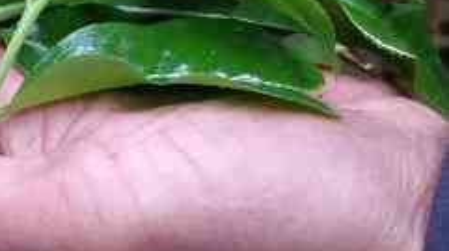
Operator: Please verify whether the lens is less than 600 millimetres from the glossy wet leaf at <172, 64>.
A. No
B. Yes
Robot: B
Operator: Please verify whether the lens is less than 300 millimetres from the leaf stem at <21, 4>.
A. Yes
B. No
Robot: B
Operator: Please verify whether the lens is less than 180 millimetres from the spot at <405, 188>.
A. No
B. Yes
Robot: A
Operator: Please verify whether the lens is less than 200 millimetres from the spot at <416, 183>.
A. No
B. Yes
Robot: A
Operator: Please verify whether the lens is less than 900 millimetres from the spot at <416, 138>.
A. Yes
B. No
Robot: A
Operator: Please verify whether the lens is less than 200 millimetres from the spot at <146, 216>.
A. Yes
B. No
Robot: B
